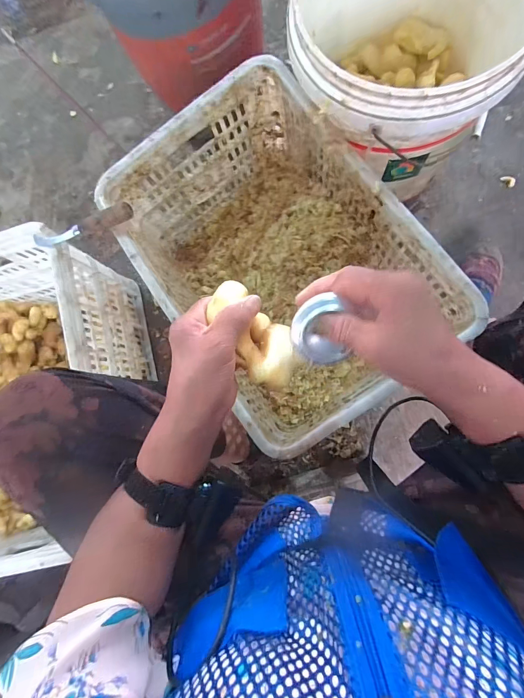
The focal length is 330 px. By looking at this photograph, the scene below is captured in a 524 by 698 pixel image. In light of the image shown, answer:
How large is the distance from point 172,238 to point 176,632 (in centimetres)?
68.9

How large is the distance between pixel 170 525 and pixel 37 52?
1190mm

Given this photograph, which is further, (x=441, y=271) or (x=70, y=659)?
(x=441, y=271)

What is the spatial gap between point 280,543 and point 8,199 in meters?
1.055

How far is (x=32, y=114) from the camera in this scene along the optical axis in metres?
0.870

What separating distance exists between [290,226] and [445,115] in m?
0.299

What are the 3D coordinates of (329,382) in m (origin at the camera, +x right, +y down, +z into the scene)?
(0.134, 0.066, 0.651)

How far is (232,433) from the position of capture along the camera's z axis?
62.0 centimetres

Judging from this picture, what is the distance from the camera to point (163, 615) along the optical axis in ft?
1.122

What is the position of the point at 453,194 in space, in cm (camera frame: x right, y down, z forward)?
(42.2, -34.0, 72.8)

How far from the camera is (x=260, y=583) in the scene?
0.288 metres

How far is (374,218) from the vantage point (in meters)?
0.519

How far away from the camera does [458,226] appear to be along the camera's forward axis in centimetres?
72.5

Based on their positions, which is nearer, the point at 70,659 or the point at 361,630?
the point at 361,630

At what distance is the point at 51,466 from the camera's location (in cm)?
29.5

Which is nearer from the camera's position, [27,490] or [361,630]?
[361,630]

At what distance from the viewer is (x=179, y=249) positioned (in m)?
0.778

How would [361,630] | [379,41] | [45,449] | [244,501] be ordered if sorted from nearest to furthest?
[361,630] < [45,449] < [244,501] < [379,41]

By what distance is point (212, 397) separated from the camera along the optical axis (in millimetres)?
292

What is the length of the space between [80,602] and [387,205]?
21.97 inches

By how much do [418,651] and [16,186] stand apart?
117.1 centimetres

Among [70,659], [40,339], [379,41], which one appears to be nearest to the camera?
[70,659]

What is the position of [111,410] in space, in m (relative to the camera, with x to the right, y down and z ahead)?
(-0.157, 0.064, 0.345)
